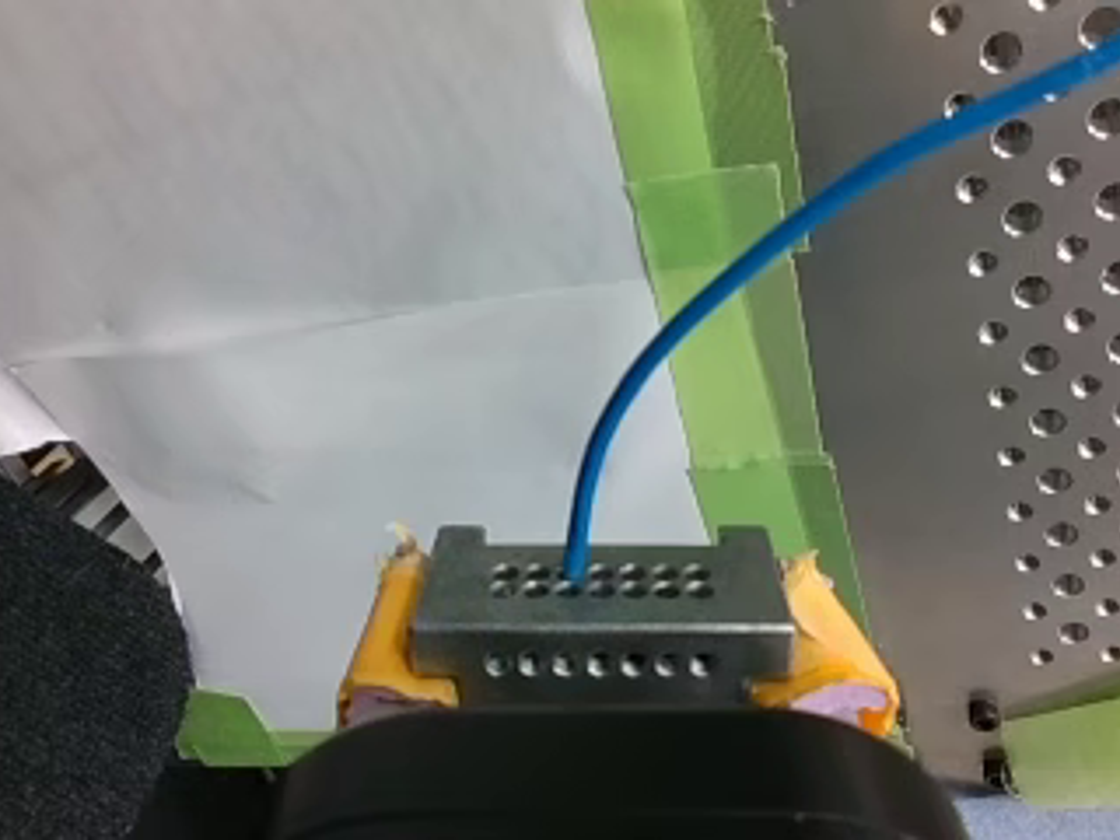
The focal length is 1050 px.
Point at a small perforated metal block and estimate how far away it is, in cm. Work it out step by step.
Location: (673, 628)
Edge pixels: (418, 617), (789, 617)
Apparent span = 789 - 418 = 371 px
Physical span ≈ 4.1 cm
Depth = focal length · physical span / apparent span = 1050 · 4.1 / 371 = 11.6 cm
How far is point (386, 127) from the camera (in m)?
0.288
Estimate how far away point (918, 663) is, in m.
0.350
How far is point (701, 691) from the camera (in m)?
0.120
